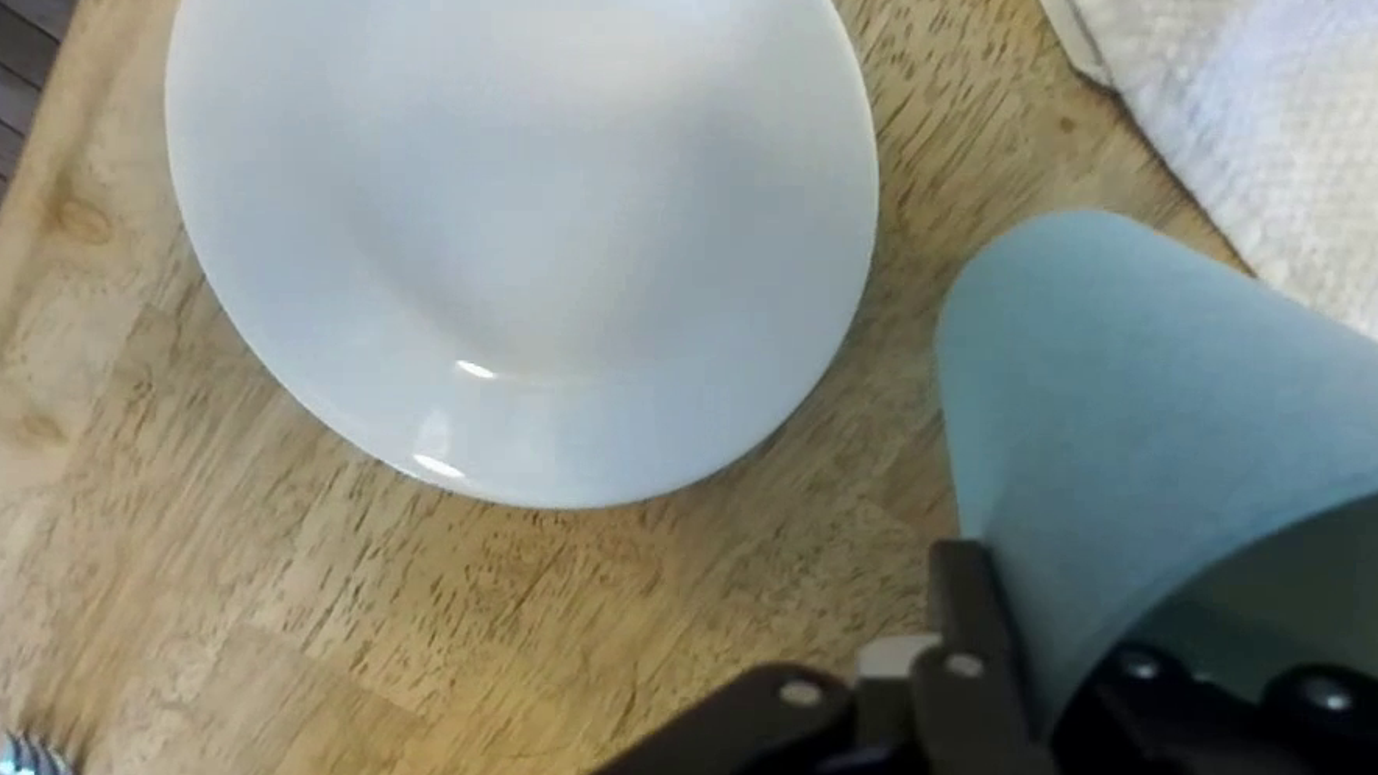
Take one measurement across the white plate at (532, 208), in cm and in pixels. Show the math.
True size ≈ 17.6 cm
Opposite edges: (180, 210), (878, 210)
Size in pixels = 878 - 180 = 698 px
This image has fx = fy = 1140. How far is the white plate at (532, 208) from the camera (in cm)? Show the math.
Depth = focal length × true size / size in pixels = 1140 × 17.6 / 698 = 28.7 cm
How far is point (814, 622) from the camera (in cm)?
35.4
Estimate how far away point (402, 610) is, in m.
0.361
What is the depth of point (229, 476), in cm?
34.1
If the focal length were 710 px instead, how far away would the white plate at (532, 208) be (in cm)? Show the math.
Depth = focal length × true size / size in pixels = 710 × 17.6 / 698 = 17.9 cm
